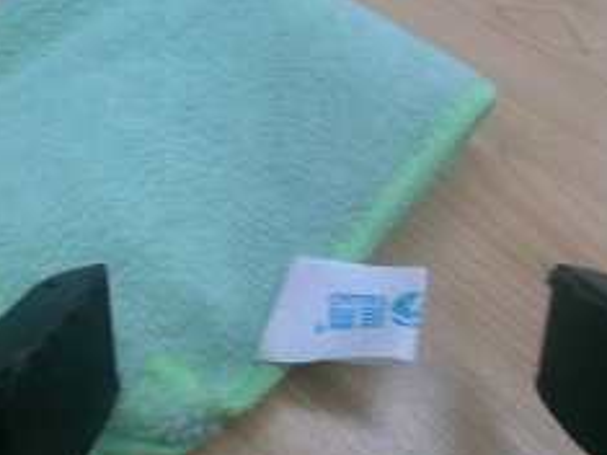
1. the small white care label how wide
Use m.
Probably around 0.019 metres.
2. How long is the small white care label at its longest point (m)?
Approximately 0.028 metres.
3. I'd like the distance from the camera to the towel. Use m.
0.133 metres.
